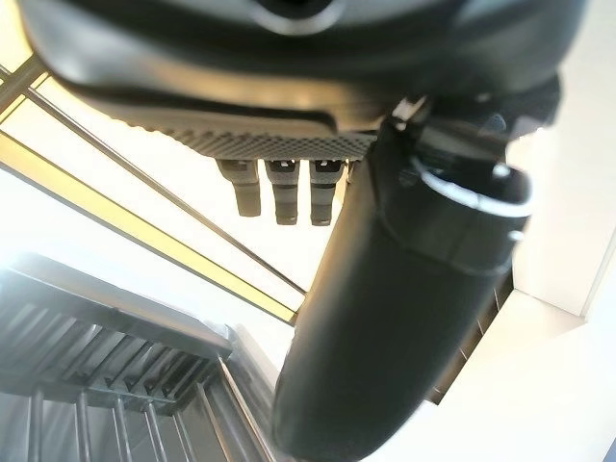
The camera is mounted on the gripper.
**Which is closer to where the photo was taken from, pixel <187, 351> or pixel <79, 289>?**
Pixel <79, 289>

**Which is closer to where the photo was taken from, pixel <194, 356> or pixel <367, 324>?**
Pixel <367, 324>

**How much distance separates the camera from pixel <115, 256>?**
0.304 meters

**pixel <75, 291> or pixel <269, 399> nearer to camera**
Pixel <75, 291>

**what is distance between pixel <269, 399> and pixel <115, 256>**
0.218 meters

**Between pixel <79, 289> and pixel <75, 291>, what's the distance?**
0.005 meters

